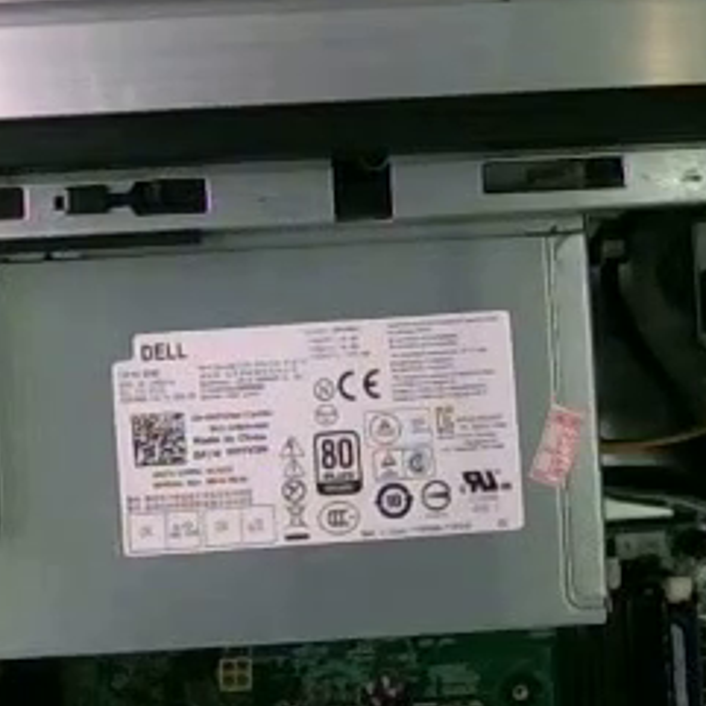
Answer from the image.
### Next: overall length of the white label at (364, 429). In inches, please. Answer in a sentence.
Based on the photo, the length of the white label at (364, 429) is estimated at 3.0 inches.

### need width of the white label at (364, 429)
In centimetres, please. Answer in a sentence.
The real-world width of the white label at (364, 429) is close to 4.1 centimetres.

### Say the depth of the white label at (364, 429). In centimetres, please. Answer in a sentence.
The white label at (364, 429) sits 22.3 centimetres from the camera.

